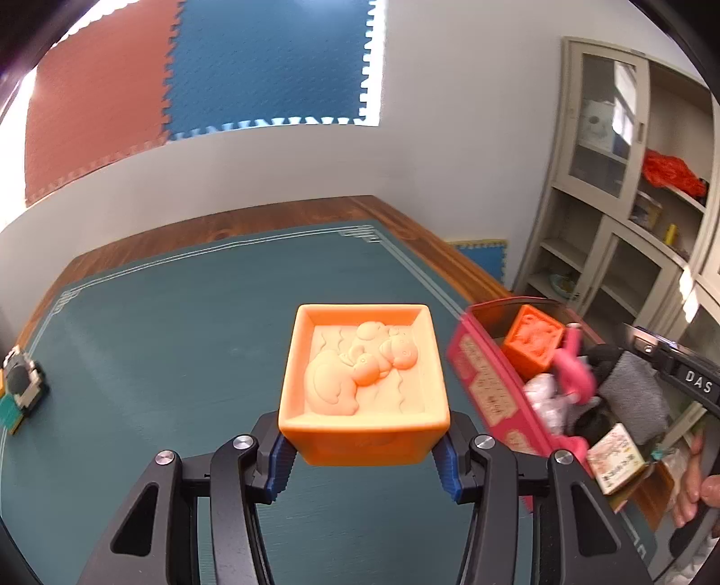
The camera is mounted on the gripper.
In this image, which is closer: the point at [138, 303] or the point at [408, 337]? The point at [408, 337].
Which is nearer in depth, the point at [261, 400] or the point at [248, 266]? The point at [261, 400].
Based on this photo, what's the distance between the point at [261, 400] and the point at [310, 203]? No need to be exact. 62 centimetres.
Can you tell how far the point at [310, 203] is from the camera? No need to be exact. 72 centimetres.
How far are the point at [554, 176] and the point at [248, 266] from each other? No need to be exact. 142 centimetres.
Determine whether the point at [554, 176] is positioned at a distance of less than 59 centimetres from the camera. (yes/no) No.
